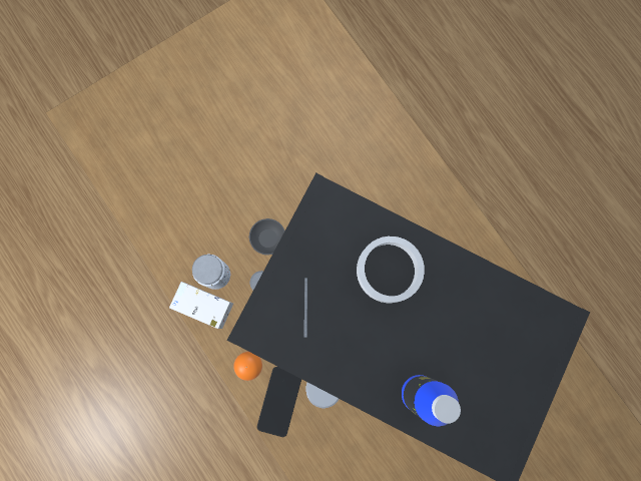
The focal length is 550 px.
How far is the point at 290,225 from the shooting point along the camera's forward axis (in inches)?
31.55

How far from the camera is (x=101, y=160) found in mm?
1414

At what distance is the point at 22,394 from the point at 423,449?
167.2cm

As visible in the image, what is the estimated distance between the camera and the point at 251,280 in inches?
49.24

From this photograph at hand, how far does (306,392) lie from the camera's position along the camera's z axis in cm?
131.7

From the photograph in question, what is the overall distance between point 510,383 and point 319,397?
2.041 ft

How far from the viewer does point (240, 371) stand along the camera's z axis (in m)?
1.29

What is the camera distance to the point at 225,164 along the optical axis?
4.679 feet

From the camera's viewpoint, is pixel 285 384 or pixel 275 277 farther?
pixel 285 384

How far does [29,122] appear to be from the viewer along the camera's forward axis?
7.740ft

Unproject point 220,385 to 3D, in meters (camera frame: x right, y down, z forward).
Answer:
(-0.403, 0.585, 2.229)

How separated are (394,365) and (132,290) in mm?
1732

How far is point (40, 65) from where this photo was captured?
7.872ft

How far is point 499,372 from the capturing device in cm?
78.3

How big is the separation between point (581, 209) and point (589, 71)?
2.117 feet

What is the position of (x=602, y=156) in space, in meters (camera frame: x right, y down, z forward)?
(1.248, -0.370, 2.441)

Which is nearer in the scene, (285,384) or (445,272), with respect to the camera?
(445,272)

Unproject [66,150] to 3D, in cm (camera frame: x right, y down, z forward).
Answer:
(-108.1, -38.2, 234.7)

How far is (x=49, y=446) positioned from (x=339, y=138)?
1.71 metres

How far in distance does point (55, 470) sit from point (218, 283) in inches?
56.58
